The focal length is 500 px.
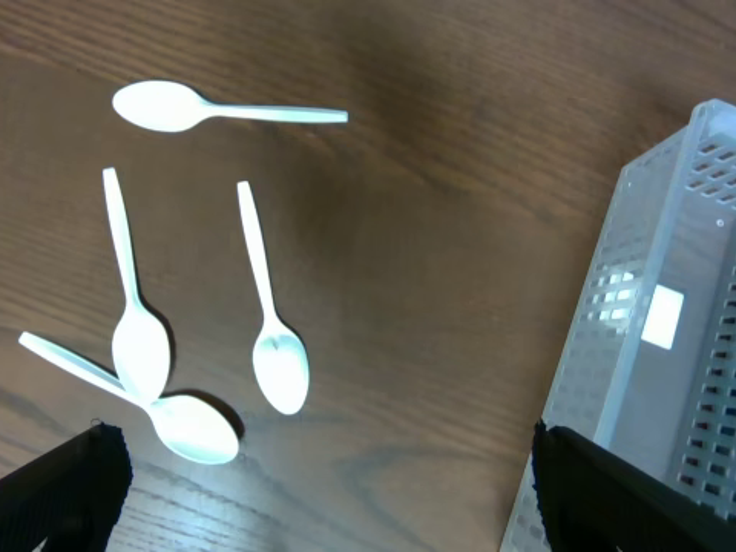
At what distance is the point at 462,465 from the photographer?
363mm

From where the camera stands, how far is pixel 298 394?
34.7 centimetres

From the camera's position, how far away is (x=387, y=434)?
356mm

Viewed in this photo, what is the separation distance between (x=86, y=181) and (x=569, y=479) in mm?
364

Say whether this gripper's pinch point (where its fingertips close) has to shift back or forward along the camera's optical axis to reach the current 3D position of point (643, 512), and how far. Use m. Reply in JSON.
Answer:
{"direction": "back", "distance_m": 0.029}

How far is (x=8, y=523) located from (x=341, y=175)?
333 millimetres

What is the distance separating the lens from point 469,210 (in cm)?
38.9

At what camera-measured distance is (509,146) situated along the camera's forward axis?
402 mm

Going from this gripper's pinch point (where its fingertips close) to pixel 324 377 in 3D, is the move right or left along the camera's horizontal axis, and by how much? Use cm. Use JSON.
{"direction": "left", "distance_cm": 2.3}

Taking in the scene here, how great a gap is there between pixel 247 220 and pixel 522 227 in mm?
209

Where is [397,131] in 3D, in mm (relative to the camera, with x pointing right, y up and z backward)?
(22, 112, -388)

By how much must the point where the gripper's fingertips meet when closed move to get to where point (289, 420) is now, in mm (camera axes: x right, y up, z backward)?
(-47, -68, -251)

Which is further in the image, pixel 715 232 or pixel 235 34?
pixel 715 232

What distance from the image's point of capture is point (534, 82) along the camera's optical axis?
413mm

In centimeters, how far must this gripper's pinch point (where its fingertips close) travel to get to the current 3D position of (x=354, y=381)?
26.6

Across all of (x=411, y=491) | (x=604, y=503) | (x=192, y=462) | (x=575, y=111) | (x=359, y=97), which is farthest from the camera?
(x=575, y=111)

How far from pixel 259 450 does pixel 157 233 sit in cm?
16.9

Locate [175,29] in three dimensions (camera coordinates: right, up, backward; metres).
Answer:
(-0.147, 0.189, -0.368)

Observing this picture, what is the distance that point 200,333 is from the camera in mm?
343

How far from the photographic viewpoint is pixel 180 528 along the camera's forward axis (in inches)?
12.80

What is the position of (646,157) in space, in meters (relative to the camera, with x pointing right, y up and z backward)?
(0.206, 0.089, -0.387)

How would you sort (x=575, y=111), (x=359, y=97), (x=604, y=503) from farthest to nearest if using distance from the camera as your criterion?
(x=575, y=111), (x=359, y=97), (x=604, y=503)

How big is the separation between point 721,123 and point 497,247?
15.8cm

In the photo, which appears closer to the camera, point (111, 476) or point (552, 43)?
point (111, 476)

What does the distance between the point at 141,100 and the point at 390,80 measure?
18.9cm

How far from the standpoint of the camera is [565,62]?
42.1cm

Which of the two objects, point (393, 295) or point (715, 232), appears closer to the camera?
point (393, 295)
